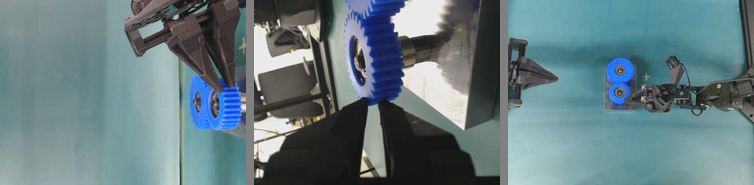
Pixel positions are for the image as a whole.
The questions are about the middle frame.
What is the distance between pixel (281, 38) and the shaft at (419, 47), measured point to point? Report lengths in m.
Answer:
Close to 2.840 meters.
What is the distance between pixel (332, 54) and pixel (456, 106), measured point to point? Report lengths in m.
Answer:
Close to 0.427 meters.
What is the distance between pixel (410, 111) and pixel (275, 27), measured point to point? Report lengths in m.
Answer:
Close to 2.692 meters.
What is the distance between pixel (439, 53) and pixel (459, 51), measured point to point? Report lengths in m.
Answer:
Close to 0.019 meters.
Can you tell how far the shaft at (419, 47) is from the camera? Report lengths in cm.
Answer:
16.9 centimeters from the camera.
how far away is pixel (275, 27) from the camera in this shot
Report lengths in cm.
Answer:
263.0 centimeters.
